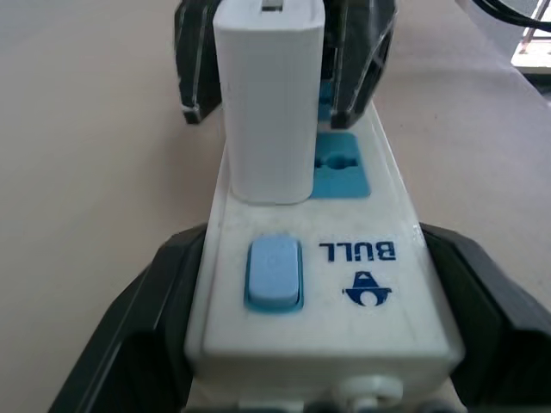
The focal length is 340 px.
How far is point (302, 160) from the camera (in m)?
0.09
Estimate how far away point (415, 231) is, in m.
0.09
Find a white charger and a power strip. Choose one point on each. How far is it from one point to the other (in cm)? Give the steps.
White charger: pixel (268, 99), depth ~ 7.5 cm
Power strip: pixel (341, 284), depth ~ 7.6 cm
Gap across the image ~ 4.4 cm
Depth gap = 7.6 - 7.5 = 0.1 cm
Total distance = sqrt(gap across the image**2 + depth gap**2) = sqrt(4.4**2 + 0.1**2) = 4.4 cm
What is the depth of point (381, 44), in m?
0.08
